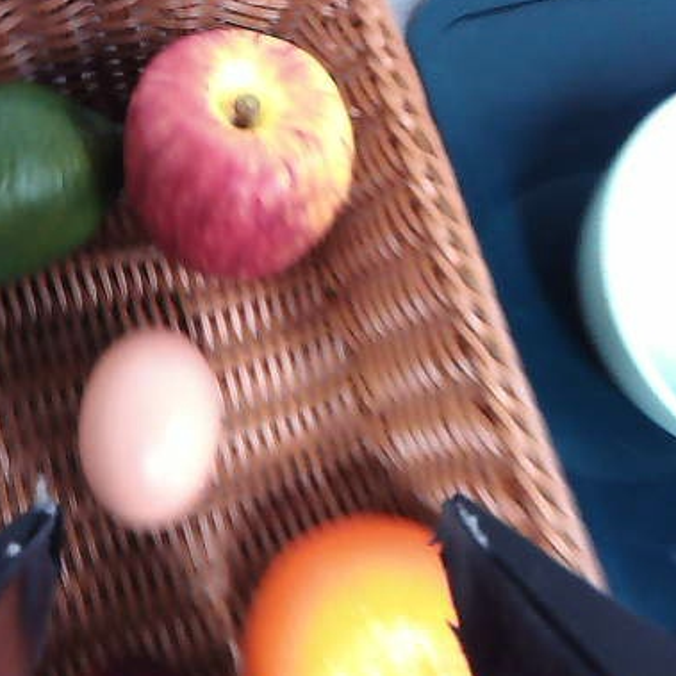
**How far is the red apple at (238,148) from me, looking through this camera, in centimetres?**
I'd estimate 22.3 cm.

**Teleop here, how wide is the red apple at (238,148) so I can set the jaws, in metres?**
roughly 0.067 m

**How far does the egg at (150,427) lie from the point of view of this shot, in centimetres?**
24.0 cm from the camera.

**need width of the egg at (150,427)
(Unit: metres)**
My estimate is 0.043 m.

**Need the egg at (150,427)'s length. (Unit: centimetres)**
It's 6.2 cm long.

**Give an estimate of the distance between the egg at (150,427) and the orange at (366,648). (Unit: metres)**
Roughly 0.086 m.

